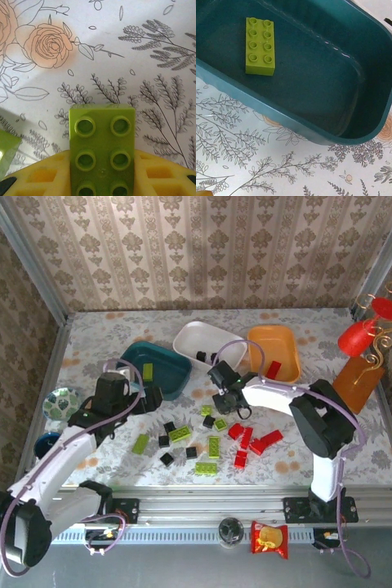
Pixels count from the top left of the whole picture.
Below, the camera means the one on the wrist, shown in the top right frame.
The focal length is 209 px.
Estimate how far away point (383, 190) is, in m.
0.26
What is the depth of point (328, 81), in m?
0.27
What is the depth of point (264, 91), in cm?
24.0
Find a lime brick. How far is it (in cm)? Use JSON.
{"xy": [260, 46], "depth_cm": 23.3}
